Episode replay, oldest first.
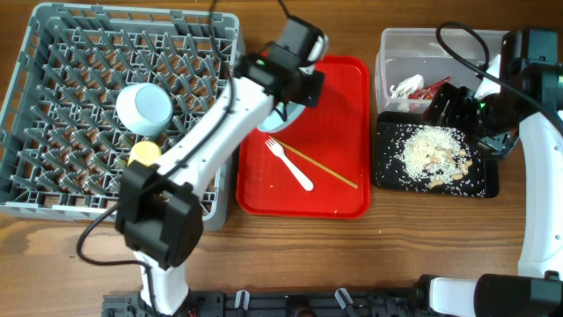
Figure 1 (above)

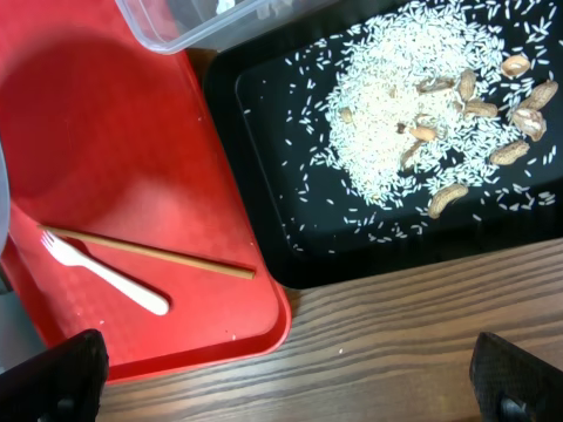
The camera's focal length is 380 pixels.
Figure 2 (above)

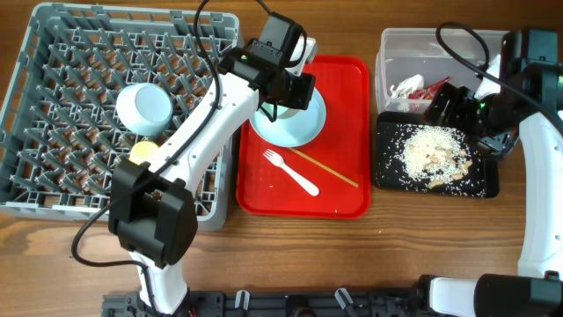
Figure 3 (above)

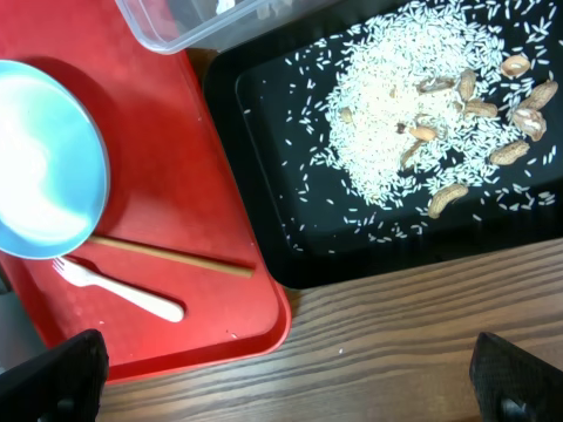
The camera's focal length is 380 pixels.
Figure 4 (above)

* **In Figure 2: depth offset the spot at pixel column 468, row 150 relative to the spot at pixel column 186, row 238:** -86 mm.
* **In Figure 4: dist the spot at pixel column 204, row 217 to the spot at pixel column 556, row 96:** 286 mm.
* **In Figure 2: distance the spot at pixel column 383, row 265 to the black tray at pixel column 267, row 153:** 129 mm.
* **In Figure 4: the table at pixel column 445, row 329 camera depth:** 322 mm.
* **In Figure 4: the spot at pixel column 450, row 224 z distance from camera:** 293 mm.
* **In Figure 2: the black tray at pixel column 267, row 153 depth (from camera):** 315 mm.
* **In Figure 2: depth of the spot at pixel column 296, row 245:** 332 mm.
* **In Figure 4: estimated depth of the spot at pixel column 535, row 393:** 70 mm.
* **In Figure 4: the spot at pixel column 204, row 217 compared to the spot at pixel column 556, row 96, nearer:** The spot at pixel column 556, row 96.
